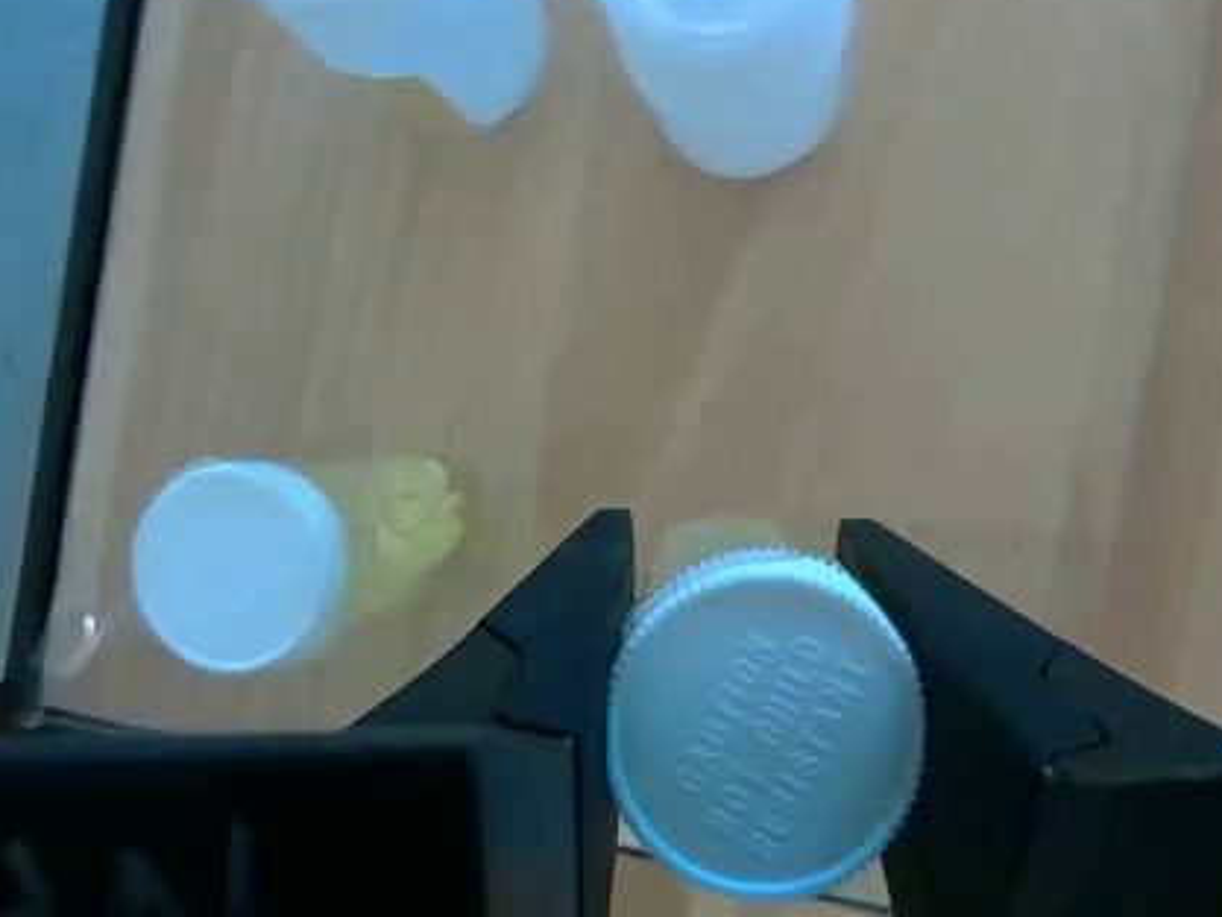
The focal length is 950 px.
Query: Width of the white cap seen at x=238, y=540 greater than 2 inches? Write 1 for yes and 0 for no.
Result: 0
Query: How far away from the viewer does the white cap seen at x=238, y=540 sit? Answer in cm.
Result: That's 11.8 centimetres.
